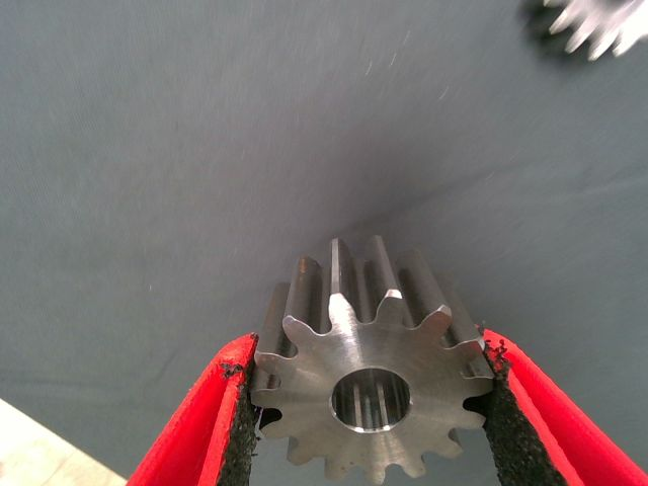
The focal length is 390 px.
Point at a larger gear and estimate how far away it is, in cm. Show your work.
Location: (377, 331)
Edge pixels: (261, 335), (490, 389)
Apparent span = √((490 - 261)² + (389 - 335)²) = 235 px
Actual span ≈ 4.7 cm
Depth = focal length × actual span / apparent span = 390 × 4.7 / 235 = 7.8 cm
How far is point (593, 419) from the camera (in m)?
0.21
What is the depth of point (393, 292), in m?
0.07
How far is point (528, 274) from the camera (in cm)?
18.0
